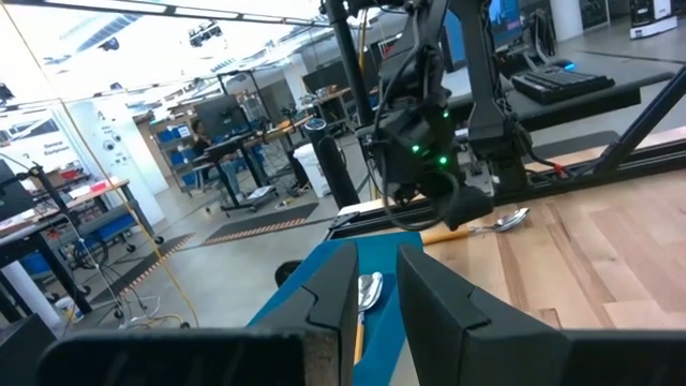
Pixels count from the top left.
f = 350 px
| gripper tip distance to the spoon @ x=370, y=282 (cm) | 40.9 |
